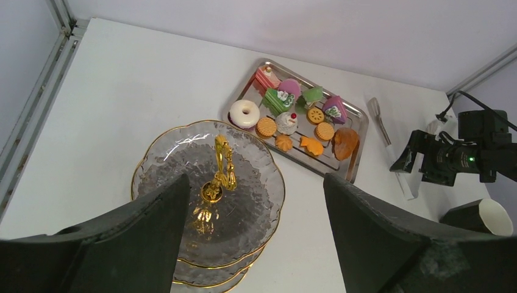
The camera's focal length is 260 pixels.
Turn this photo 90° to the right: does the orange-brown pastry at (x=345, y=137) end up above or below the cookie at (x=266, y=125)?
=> Below.
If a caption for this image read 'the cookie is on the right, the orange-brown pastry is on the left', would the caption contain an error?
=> Yes.
